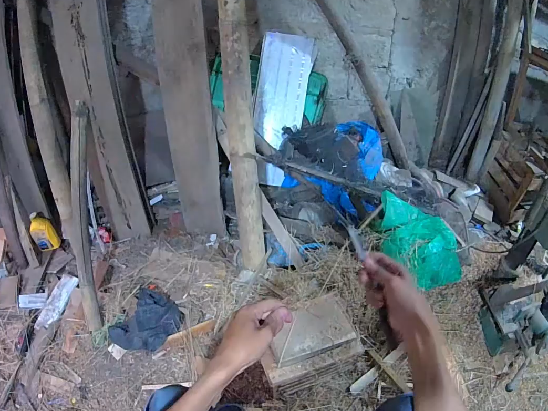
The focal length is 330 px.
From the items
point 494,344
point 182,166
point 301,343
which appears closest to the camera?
point 301,343

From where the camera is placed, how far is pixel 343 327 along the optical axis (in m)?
0.75

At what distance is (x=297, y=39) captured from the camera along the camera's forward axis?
4.248ft

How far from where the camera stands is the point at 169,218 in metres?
1.37

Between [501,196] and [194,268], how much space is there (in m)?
1.58

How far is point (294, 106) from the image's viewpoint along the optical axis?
4.393ft

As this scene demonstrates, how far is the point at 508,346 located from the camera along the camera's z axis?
31.86 inches

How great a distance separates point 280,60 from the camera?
130.0cm

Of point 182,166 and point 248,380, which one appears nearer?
point 248,380

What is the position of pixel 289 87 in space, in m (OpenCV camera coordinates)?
(0.066, -0.502, 1.314)

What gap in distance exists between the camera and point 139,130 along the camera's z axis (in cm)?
137.0

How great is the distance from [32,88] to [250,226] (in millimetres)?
973

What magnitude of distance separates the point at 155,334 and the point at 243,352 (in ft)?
2.23

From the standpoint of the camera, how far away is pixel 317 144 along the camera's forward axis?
3.924 feet

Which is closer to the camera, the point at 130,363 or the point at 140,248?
the point at 130,363

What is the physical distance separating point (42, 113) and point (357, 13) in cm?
136.1

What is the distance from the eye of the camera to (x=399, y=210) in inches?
41.28

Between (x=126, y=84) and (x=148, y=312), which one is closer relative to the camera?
(x=148, y=312)

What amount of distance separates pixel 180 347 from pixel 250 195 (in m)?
0.53

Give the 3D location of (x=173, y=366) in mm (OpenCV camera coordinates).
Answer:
(-310, 485, 866)

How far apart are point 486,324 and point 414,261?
0.34 metres

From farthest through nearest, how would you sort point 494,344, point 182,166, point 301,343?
1. point 182,166
2. point 494,344
3. point 301,343

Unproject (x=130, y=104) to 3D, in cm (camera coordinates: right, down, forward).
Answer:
(-64.4, -47.9, 132.4)
